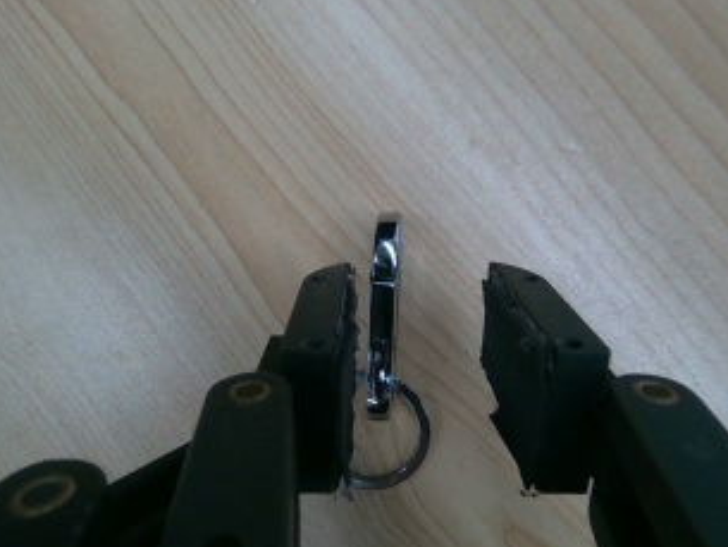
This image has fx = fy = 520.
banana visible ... 0
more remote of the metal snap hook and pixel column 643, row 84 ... pixel column 643, row 84
